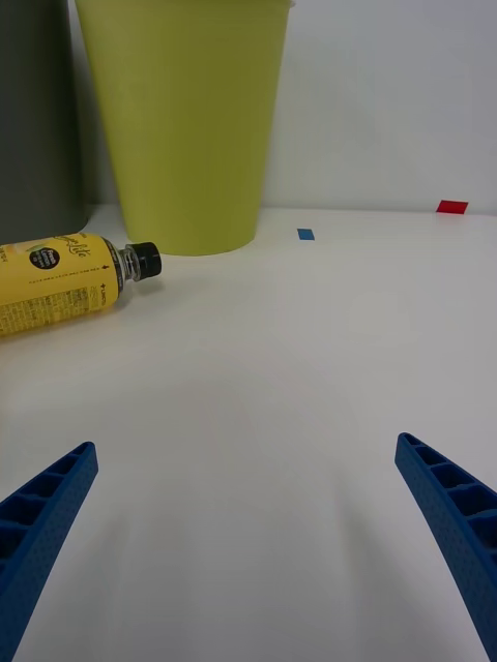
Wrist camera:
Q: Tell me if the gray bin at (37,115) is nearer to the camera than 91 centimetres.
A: yes
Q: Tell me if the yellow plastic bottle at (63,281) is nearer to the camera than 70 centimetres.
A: yes
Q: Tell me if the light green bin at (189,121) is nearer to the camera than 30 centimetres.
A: no
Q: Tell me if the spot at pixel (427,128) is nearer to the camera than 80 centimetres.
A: yes
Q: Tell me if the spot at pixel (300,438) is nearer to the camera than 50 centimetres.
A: yes
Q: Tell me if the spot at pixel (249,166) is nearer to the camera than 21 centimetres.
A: no
